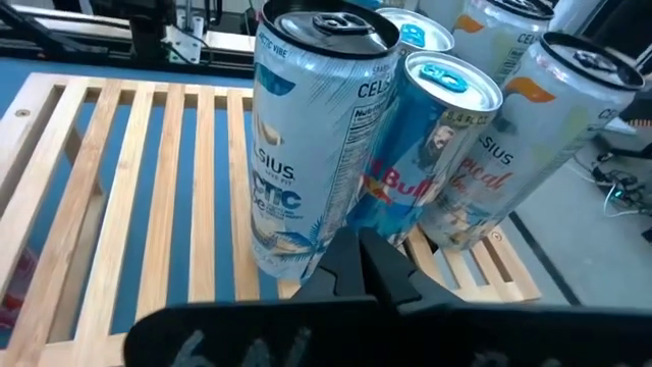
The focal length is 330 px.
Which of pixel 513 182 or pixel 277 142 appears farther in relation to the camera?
pixel 513 182

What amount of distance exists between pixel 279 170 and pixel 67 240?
15.5cm

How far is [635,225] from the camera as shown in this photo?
2050 millimetres

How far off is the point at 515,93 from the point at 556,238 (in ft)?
6.655

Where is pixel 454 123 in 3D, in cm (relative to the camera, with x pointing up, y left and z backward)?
(2.8, -5.8, -15.2)

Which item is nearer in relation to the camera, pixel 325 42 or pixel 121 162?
pixel 325 42

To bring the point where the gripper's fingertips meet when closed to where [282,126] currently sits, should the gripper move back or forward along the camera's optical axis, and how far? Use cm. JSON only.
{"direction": "forward", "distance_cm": 2.0}

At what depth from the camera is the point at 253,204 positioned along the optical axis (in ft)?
0.594

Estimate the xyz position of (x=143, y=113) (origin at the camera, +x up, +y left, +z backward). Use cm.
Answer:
(6.2, 16.5, -28.5)

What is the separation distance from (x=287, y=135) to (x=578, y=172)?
9.167 ft

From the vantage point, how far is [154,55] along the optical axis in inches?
22.94

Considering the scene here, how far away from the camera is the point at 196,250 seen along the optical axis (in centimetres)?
21.5

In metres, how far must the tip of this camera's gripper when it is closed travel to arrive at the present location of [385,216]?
0.103

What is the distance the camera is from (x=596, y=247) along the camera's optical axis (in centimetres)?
183.3

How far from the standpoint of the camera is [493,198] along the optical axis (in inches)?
8.33

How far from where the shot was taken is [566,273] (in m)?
1.650

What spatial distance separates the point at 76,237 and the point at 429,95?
0.223 m

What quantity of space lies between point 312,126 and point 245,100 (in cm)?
23.5

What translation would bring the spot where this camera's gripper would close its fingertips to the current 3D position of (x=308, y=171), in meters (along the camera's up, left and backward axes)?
(0.024, 0.020, -0.033)

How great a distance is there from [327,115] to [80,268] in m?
0.212

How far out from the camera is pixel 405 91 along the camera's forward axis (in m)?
0.157

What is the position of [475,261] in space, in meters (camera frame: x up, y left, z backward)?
(-0.063, -0.118, -0.267)

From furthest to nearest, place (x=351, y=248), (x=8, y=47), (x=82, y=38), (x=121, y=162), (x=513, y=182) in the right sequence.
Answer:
(x=82, y=38) → (x=8, y=47) → (x=121, y=162) → (x=513, y=182) → (x=351, y=248)

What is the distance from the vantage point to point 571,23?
3844 mm

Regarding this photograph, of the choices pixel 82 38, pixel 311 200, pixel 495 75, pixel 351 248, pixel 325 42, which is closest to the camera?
pixel 351 248

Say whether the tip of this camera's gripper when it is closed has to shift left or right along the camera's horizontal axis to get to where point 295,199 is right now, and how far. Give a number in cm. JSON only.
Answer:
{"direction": "left", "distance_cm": 2.7}

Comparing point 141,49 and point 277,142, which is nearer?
point 277,142
